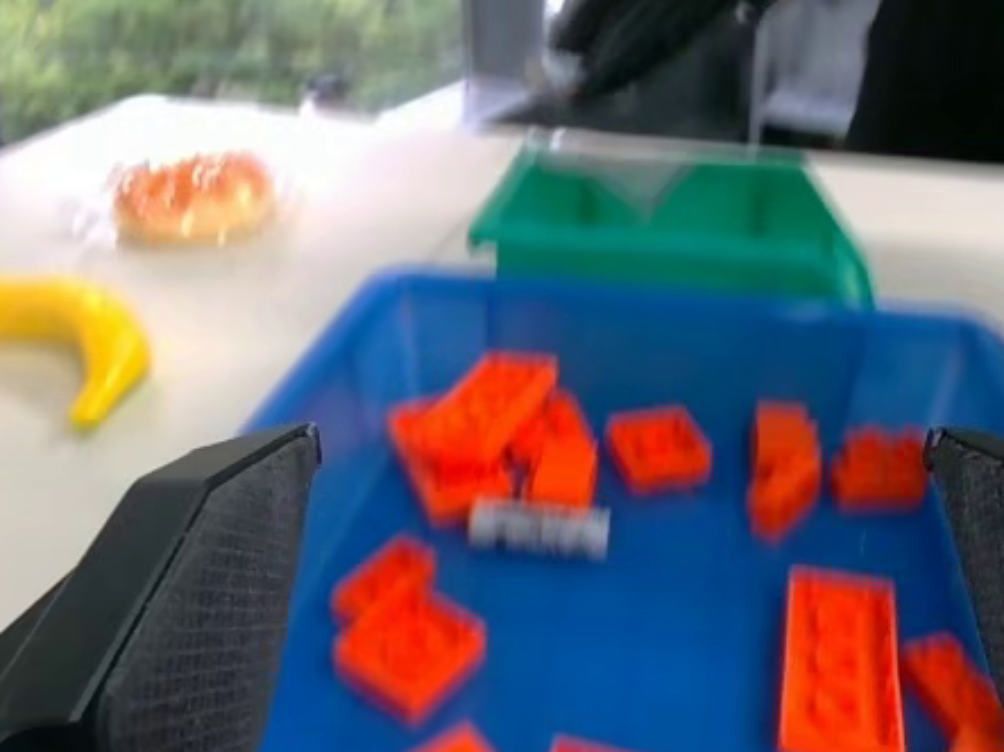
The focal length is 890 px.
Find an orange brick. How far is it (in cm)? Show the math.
Position in the image: (841, 721)
Edges: (785, 674), (896, 674)
Apparent size = 896 − 785 = 111 px
Physical size ≈ 2.9 cm
Distance = focal length × physical size ÷ apparent size = 890 × 2.9 ÷ 111 = 23.3 cm
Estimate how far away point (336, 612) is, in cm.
27.0
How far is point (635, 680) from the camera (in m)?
0.253
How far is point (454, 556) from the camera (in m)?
0.296
